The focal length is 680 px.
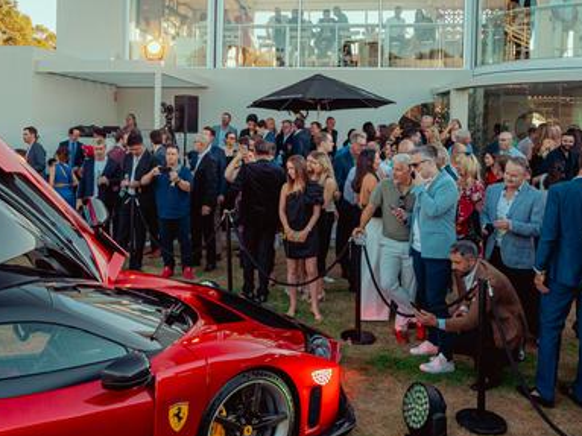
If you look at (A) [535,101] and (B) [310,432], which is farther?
(A) [535,101]

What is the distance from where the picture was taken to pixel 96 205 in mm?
5675

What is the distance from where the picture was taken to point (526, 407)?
213 inches

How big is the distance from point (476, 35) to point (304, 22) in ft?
15.2

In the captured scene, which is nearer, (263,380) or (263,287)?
(263,380)

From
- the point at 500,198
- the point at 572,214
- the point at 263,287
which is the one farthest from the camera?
the point at 263,287

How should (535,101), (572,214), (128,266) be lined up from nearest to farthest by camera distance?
(572,214), (128,266), (535,101)

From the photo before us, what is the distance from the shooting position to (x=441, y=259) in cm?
604

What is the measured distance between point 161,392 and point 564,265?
3.23 metres

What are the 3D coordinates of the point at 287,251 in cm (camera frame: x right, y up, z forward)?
(-4, -36, 732)

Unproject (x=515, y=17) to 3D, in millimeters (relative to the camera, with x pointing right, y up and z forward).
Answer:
(5425, 4897, 17101)

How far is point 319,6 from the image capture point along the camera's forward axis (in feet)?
75.8

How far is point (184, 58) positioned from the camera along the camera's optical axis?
1979 cm

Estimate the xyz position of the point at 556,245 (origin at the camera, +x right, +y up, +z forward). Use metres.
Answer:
(1.92, -0.19, 5.22)

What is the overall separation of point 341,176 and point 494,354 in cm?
478

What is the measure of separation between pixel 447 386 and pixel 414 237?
4.55ft

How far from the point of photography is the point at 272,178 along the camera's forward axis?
25.1 ft

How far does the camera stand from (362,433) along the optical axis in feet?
15.5

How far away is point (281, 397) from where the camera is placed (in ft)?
13.2

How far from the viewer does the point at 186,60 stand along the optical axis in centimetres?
1980

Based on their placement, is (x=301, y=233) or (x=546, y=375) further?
(x=301, y=233)

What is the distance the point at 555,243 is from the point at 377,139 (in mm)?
7011

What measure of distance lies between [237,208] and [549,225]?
4.55 meters
